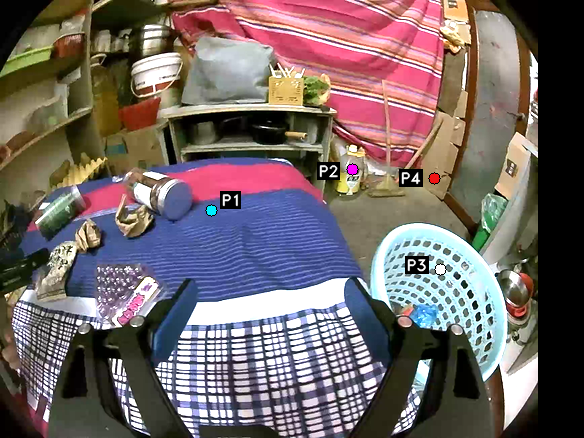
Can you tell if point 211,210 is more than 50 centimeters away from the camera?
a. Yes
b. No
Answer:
b.
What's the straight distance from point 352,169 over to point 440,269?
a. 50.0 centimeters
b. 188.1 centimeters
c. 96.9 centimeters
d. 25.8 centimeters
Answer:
c.
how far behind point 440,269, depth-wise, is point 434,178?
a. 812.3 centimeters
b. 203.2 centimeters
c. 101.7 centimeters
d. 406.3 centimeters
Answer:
c.
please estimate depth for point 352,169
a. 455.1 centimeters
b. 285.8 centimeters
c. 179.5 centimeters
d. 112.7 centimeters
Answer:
d.
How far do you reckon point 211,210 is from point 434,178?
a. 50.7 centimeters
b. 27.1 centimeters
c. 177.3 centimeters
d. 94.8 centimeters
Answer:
c.
